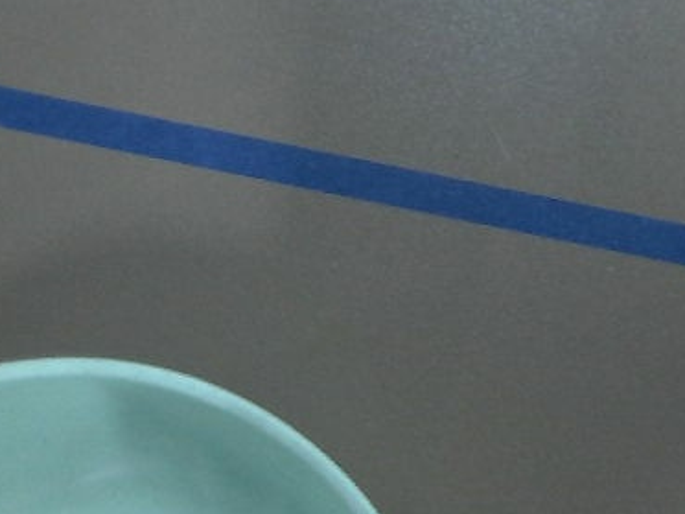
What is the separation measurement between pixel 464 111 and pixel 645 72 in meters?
0.047

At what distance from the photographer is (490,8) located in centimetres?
21.1

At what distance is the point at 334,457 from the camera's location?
20.5 cm

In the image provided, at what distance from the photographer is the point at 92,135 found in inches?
8.43

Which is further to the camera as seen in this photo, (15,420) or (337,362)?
(337,362)

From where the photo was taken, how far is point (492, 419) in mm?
203

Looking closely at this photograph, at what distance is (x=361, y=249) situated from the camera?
20.8 centimetres

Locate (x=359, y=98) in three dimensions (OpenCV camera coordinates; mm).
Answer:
(4, -40, 211)

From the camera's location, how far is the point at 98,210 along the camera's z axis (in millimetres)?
213

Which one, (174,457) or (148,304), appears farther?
(148,304)

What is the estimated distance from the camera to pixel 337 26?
0.213 m

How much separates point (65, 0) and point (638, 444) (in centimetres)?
17.9

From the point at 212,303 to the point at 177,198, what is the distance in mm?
27

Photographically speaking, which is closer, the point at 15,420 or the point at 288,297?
the point at 15,420

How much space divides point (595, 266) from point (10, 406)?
0.133 metres

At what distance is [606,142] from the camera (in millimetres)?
207

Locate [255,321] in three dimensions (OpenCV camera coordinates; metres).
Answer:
(-0.021, 0.016, 0.209)

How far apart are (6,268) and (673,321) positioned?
163mm

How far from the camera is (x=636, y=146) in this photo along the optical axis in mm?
206

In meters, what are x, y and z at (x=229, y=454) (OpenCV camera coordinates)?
(-0.023, 0.040, 0.177)
